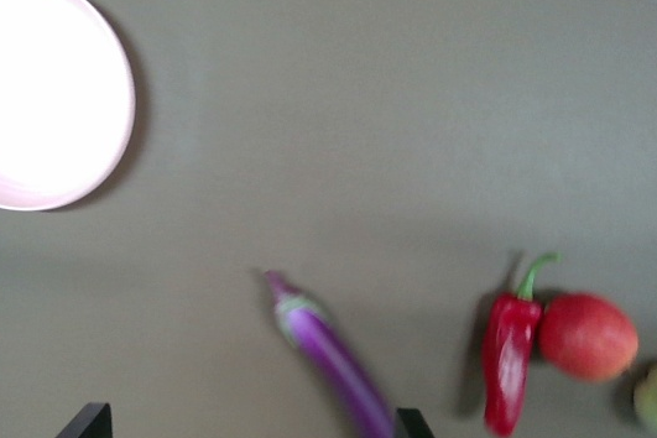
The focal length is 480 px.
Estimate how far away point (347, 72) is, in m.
0.425
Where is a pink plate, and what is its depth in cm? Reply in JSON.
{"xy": [11, 81], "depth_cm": 41.5}
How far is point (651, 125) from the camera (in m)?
0.436
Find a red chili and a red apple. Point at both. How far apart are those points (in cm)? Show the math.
Red chili: pixel (515, 317), depth ≈ 43.7 cm
Red apple: pixel (585, 334), depth ≈ 40.9 cm
Gap in the image plane ≈ 4.9 cm
Depth gap = 43.7 - 40.9 = 2.8 cm
Total distance = √(gap in the image plane² + depth gap²) = √(4.9² + 2.8²) = 5.6 cm
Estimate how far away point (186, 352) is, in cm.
47.4
